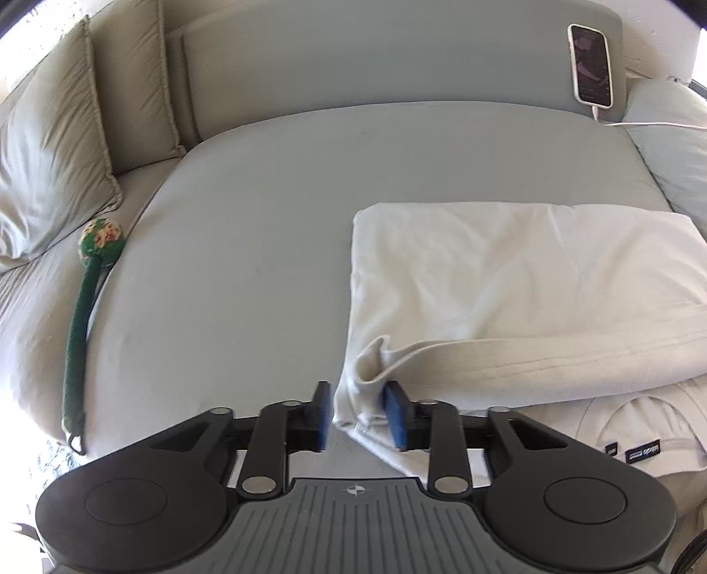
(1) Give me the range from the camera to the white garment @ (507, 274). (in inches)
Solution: Its depth is about 10.1 inches.
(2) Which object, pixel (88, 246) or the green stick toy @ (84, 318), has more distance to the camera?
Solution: The farther one is pixel (88, 246).
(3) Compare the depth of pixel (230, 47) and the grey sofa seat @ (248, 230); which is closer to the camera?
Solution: I'd say the grey sofa seat @ (248, 230).
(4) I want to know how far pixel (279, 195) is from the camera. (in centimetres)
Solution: I'd estimate 36.6 centimetres.
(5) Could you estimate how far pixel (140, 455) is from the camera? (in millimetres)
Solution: That's 61 millimetres.
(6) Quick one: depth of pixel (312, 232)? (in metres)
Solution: Close to 0.322 metres.
